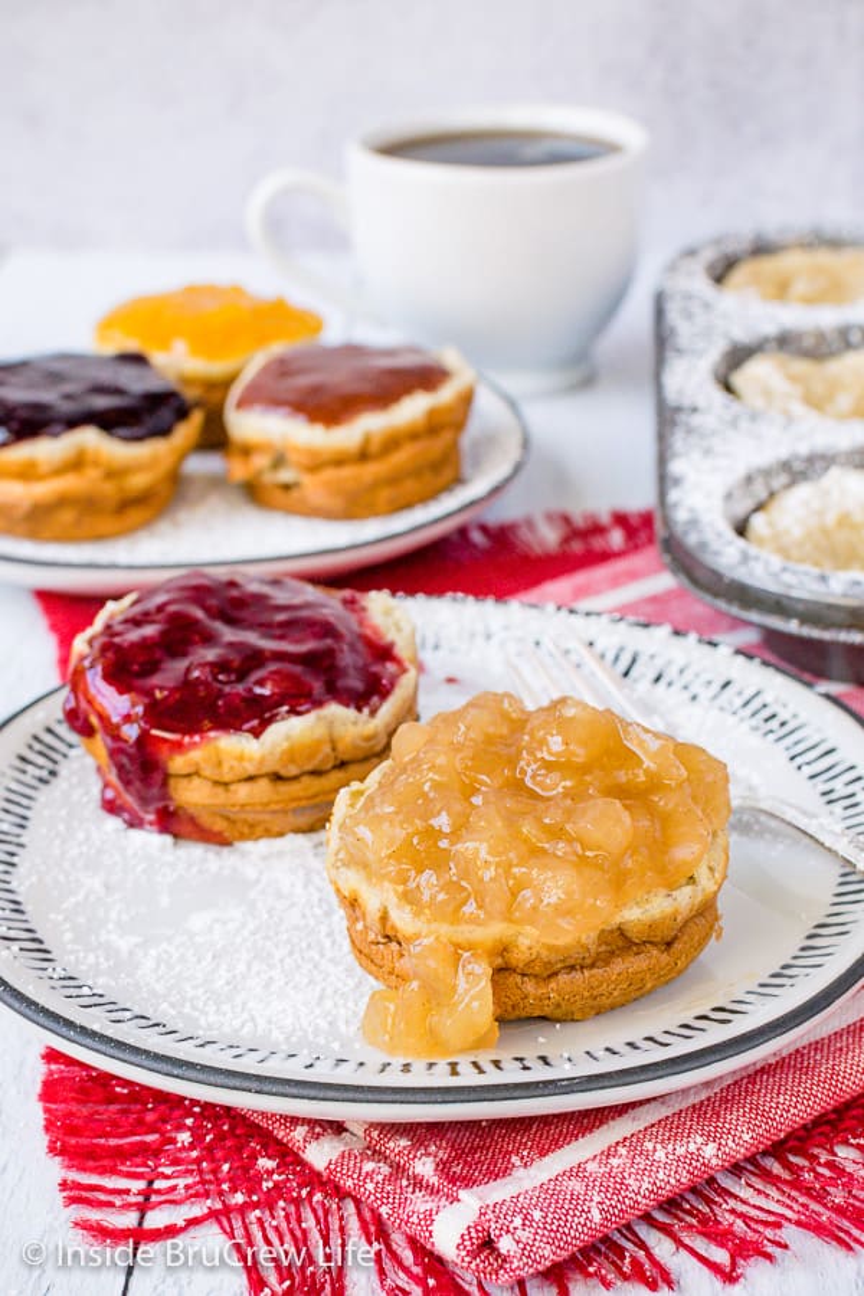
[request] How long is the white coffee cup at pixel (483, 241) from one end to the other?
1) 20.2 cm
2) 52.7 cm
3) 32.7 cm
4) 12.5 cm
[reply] 4
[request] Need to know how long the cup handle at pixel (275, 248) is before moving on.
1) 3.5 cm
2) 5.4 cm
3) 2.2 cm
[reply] 2
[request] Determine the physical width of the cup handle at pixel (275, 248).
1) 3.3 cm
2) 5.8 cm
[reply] 1
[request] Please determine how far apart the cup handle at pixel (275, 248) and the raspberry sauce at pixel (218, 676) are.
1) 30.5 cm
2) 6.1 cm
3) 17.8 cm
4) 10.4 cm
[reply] 1
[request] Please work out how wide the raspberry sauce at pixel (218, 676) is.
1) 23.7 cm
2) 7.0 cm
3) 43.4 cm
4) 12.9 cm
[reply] 2
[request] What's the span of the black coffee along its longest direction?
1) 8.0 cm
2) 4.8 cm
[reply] 1
